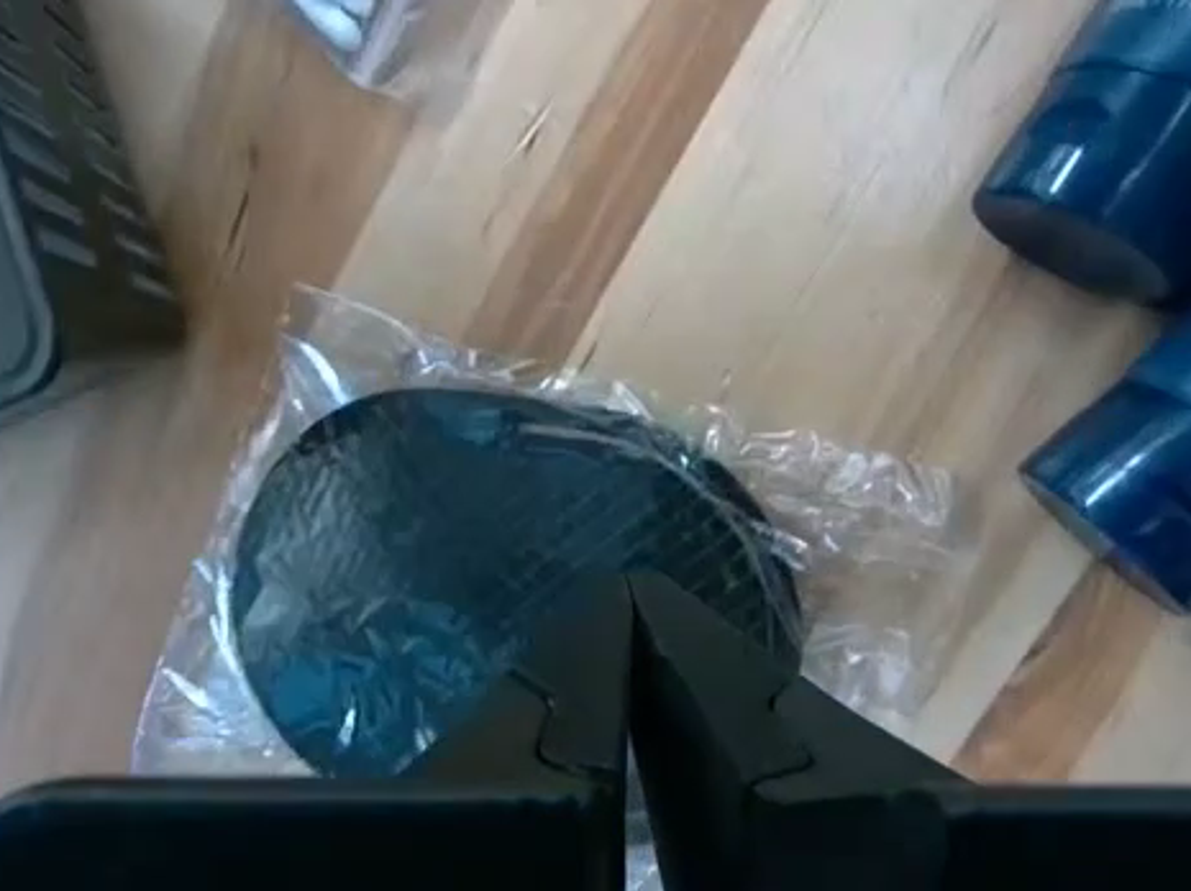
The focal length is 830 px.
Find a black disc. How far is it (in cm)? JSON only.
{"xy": [459, 500], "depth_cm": 14.2}
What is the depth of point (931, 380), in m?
0.132
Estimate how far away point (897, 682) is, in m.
0.135
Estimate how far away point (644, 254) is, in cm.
13.9
